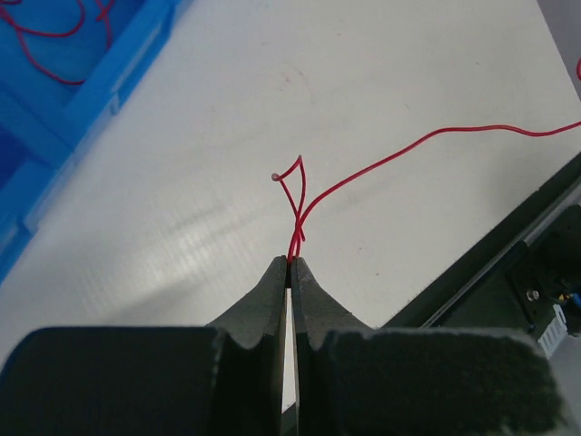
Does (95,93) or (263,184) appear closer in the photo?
(95,93)

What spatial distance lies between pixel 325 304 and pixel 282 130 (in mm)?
232

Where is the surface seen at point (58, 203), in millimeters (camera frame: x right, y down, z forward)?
(-146, -12, 219)

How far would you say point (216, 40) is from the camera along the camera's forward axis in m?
0.29

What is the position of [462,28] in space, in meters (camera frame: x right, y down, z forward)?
(0.215, -0.246, 0.446)

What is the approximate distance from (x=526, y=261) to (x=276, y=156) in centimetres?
32.9

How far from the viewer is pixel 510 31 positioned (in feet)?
1.63

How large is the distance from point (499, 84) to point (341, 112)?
0.894 ft

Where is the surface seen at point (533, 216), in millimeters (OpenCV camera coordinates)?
(311, -9, 456)

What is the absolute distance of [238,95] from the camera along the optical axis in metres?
0.29

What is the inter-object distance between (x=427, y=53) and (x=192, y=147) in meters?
0.30

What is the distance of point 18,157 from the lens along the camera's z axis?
6.92 inches

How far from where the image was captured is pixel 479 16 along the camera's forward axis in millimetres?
468

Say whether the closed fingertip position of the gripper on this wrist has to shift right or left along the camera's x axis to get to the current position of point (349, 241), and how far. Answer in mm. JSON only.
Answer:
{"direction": "right", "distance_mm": 52}

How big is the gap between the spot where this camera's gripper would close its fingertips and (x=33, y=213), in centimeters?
12.8

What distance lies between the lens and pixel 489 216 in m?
0.41

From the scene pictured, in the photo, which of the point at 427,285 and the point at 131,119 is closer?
the point at 131,119

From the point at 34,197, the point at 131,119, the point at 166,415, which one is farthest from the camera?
the point at 131,119

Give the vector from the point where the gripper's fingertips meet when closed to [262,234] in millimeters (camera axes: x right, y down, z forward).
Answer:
(-22, -8, 129)

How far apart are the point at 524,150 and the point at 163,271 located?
471mm

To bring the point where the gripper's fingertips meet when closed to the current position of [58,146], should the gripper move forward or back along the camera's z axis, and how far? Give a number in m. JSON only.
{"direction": "forward", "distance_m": 0.020}

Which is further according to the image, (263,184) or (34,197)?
(263,184)

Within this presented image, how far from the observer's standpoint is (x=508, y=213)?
0.43 metres

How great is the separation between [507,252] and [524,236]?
0.04m

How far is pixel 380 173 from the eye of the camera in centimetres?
34.4

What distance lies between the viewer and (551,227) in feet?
1.50

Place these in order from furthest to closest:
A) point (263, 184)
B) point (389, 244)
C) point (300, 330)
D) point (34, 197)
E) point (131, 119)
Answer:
point (389, 244), point (263, 184), point (131, 119), point (34, 197), point (300, 330)
